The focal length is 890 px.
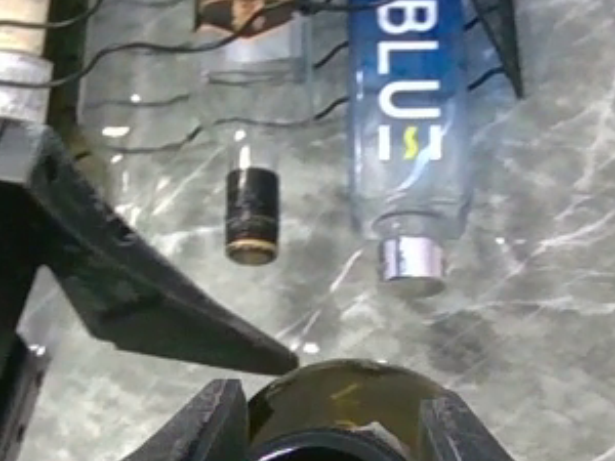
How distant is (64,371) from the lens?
1.863 feet

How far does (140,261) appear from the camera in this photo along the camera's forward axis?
0.282 meters

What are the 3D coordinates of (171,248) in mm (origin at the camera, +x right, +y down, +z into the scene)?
(-85, 12, 568)

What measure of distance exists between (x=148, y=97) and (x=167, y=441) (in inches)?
20.69

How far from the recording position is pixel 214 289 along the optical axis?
0.544 m

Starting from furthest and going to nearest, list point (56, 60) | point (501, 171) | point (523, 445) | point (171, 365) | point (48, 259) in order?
point (56, 60)
point (171, 365)
point (501, 171)
point (523, 445)
point (48, 259)

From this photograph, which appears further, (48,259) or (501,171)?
(501,171)

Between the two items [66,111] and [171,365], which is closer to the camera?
[171,365]

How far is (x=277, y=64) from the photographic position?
503mm

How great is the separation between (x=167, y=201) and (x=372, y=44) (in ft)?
0.625

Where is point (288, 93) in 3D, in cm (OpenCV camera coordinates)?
(-1.1, -8.4, 56.1)

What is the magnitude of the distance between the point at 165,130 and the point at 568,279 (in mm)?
287

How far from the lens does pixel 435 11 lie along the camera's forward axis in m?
0.461

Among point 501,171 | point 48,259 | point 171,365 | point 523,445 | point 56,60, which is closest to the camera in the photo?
point 48,259

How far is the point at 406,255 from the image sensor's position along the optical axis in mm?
429

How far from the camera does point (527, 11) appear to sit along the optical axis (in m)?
0.522

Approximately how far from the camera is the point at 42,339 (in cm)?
58.4

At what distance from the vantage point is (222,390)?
0.137 metres

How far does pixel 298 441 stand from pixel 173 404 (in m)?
0.426

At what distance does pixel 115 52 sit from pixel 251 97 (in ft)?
0.408

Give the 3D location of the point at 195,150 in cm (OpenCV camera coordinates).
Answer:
(-7.1, -5.1, 58.6)

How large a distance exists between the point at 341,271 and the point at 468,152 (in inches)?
4.59
